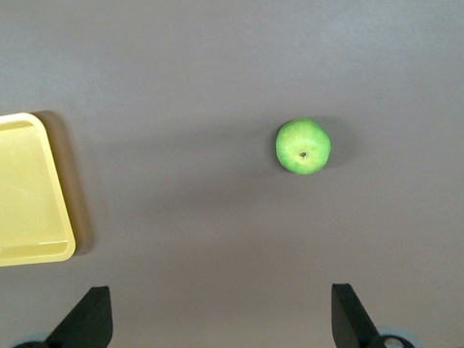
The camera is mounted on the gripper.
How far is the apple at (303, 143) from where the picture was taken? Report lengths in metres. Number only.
0.507
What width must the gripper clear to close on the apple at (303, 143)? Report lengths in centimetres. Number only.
7.4
